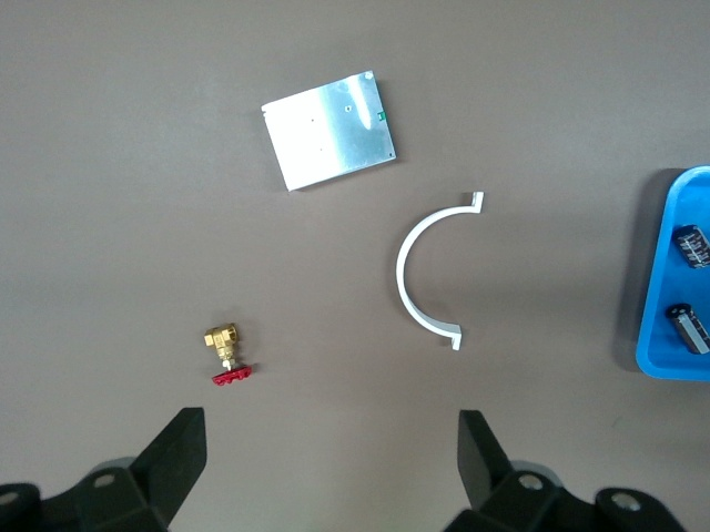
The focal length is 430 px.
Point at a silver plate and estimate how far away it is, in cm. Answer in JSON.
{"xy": [328, 132], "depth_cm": 48.3}
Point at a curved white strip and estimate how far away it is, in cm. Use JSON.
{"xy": [447, 329], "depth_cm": 54.6}
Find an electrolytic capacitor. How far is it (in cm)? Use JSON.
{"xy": [689, 237], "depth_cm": 50.5}
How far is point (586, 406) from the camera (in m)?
0.586
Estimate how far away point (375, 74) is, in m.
0.505
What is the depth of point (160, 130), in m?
0.526
